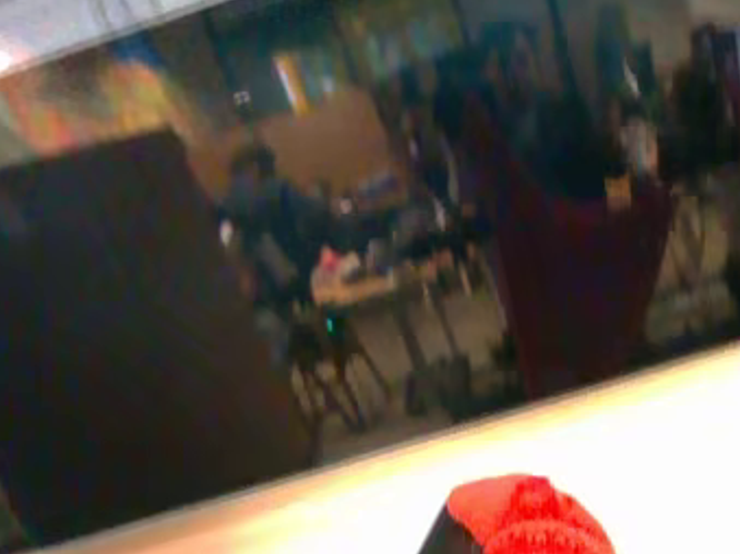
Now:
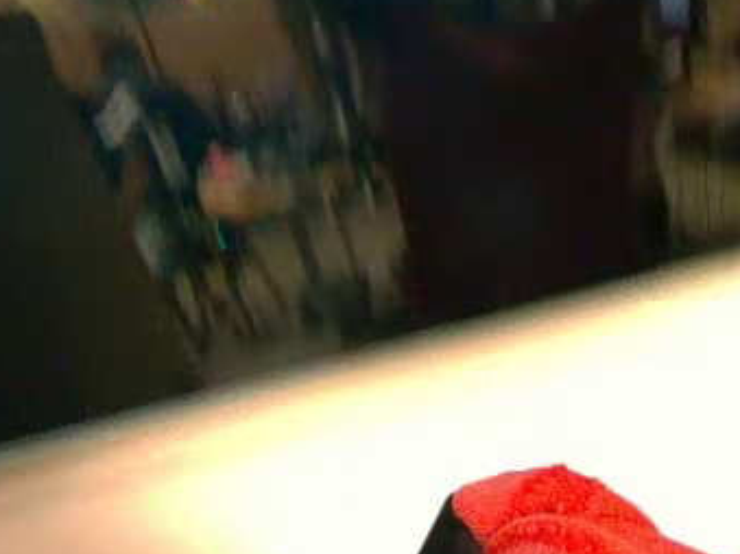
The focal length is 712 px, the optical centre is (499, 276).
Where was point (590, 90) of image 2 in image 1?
[683, 168]
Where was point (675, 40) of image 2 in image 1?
out of view
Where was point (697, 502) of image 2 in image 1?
out of view
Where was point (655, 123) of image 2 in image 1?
out of view
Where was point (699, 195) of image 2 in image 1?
out of view
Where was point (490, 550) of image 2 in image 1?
on the gripper
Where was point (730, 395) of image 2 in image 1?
out of view
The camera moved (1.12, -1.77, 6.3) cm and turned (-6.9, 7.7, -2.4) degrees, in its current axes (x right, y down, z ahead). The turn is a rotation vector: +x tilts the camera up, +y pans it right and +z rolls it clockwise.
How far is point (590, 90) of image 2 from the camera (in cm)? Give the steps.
In image 1: (683, 168)
Lens distortion: small
With the camera's turn undone = (683, 168) rotated by (6.9, -7.7, 2.4) degrees = (593, 88)
Shift in x = 593 - 590 = 3 px, too small to triangulate
Depth ~ 55.5 cm
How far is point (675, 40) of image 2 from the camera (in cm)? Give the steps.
In image 1: out of view, so can't triangulate
Depth ~ 54.7 cm
